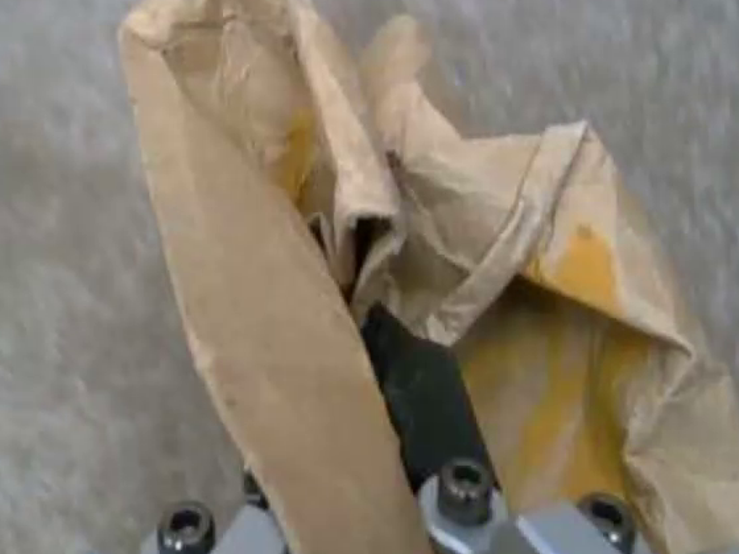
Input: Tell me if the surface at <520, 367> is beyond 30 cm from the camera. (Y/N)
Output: N
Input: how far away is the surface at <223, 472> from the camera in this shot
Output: around 15.4 cm
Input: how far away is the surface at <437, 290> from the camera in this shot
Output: around 14.2 cm
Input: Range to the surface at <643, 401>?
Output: around 13.4 cm
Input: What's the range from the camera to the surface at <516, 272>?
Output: around 13.5 cm
